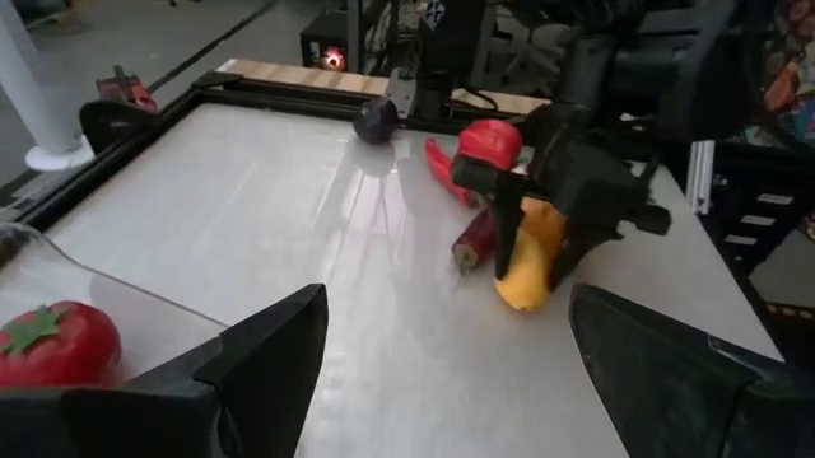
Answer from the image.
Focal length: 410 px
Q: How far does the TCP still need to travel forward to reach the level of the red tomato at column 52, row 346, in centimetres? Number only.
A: 12.5
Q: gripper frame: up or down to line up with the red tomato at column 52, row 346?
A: down
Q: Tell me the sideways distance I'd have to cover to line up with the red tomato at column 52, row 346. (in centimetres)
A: 24.2 left
